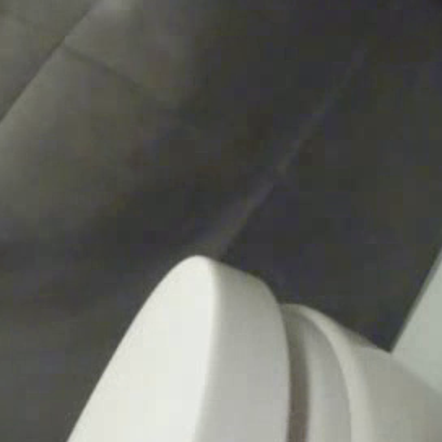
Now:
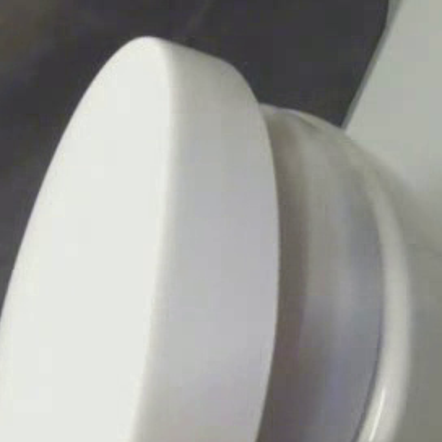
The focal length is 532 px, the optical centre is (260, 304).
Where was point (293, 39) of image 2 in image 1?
[385, 183]
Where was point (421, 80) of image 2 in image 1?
out of view
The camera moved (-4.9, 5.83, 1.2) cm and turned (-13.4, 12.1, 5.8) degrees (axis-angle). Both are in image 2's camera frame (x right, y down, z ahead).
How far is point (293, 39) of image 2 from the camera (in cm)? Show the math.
Match in image 1: (385, 183)
Lens distortion: too large to triangulate
Depth: about 69.6 cm
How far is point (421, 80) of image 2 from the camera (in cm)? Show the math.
Match in image 1: out of view, so can't triangulate
Depth: about 72.3 cm
